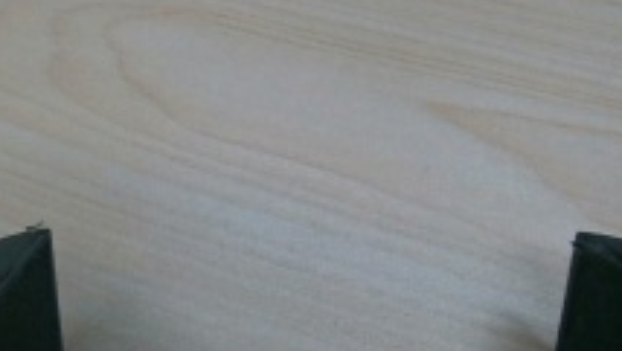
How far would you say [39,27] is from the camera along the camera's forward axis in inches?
5.34

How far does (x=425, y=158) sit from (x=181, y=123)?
0.048 metres

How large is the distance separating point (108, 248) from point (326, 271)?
0.125 ft

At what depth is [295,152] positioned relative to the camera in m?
0.122

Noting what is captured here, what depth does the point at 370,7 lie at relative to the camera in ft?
0.476

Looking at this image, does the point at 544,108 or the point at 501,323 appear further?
the point at 544,108

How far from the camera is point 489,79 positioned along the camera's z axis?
13.5cm

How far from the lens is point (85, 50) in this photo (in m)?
0.133

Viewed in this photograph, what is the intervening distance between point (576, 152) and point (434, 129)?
2.7 centimetres

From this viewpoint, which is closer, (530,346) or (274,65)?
(530,346)

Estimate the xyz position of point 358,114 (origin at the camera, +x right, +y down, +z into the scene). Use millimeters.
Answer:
(9, -12, 128)

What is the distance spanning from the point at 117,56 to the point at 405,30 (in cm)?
6.2

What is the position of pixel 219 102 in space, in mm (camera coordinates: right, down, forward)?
(-19, -14, 127)

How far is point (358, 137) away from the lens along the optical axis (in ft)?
0.409

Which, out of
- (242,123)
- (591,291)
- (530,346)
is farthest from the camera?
(242,123)

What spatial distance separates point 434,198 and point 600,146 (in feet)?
0.116

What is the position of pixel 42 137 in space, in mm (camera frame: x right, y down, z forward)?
(-52, -7, 119)

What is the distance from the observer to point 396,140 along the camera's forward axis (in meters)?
0.125

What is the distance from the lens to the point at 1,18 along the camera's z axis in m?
0.136

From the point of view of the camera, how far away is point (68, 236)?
10.8 cm

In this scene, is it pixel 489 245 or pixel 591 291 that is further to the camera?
pixel 489 245

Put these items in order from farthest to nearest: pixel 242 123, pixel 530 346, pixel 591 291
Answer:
pixel 242 123
pixel 530 346
pixel 591 291

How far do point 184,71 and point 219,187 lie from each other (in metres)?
0.030
